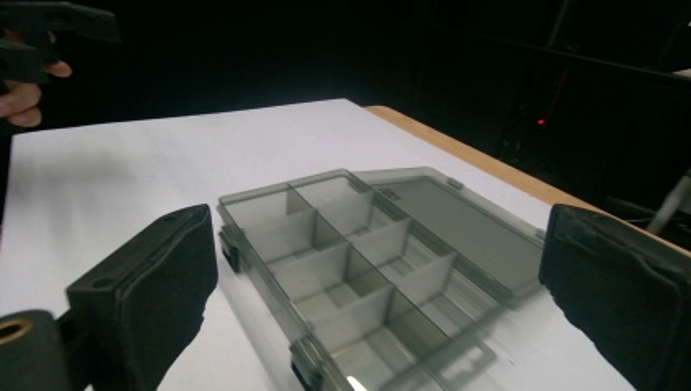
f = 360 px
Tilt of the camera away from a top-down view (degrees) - 58 deg
